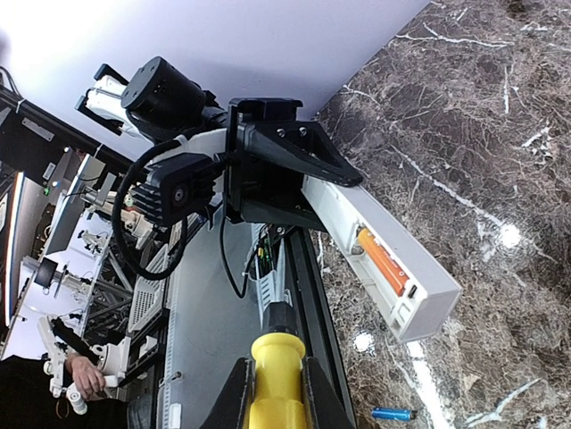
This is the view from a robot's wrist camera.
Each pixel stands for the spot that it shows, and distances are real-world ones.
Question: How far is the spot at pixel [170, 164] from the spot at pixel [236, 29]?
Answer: 50.2 cm.

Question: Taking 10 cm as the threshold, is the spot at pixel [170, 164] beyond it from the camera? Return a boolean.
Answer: True

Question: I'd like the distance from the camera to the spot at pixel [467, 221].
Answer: 27.3 cm.

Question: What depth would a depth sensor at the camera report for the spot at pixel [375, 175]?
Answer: 41.4 cm.

